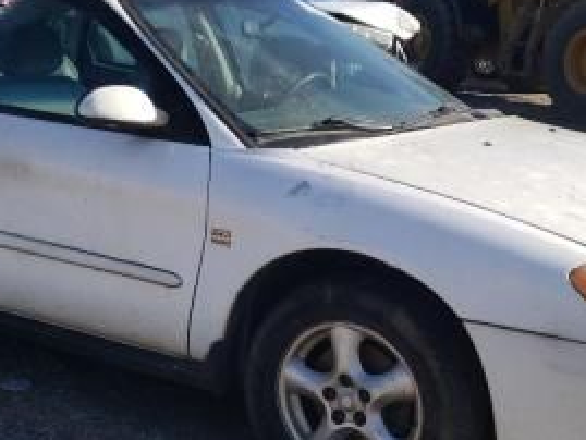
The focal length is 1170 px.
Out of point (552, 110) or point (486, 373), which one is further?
point (552, 110)

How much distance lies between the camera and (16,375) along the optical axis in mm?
4481

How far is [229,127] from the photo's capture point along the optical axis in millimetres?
3778

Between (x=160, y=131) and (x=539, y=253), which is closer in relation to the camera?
(x=539, y=253)

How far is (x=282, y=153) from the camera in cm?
370

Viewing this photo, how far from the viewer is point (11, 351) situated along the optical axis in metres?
4.73

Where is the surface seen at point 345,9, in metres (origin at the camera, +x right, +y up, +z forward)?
(0.50, 2.01, 11.32)

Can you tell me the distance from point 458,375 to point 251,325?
0.73 meters

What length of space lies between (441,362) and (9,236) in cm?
164

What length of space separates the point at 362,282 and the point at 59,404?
1384mm

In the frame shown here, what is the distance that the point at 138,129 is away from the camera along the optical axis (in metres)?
3.82

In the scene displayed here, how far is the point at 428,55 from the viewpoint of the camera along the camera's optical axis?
579 inches

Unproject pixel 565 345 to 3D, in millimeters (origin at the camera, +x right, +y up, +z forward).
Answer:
(732, -338, 3173)

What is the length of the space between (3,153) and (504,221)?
5.87 ft

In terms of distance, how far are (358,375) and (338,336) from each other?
0.43ft

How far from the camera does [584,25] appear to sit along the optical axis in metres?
13.0

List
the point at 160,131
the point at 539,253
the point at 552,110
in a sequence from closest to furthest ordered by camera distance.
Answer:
the point at 539,253 → the point at 160,131 → the point at 552,110

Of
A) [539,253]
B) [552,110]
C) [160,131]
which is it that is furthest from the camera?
[552,110]

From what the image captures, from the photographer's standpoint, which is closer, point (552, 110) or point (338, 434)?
point (338, 434)

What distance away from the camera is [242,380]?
379cm

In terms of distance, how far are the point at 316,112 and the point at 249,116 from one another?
0.31 metres

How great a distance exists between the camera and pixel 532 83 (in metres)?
14.5

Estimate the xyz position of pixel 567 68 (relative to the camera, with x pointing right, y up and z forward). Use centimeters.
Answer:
(307, 169, 1332)
